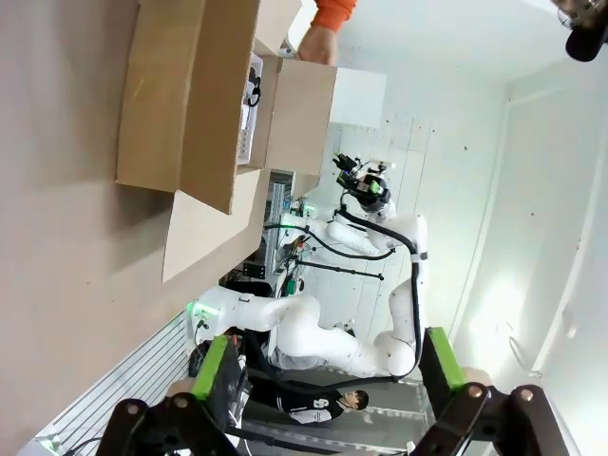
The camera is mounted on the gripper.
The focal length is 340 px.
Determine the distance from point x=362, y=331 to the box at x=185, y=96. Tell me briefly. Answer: Best guess: 3.74 m.
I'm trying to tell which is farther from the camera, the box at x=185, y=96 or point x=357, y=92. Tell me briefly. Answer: The more distant is point x=357, y=92.
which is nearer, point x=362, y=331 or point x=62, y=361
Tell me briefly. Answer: Closer: point x=62, y=361
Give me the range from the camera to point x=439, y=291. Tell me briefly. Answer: Looks like 3.63 m.
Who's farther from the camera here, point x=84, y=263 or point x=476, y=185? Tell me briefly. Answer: Point x=476, y=185 is the more distant one.
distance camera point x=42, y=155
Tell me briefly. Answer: The camera is 0.26 m from point x=42, y=155.
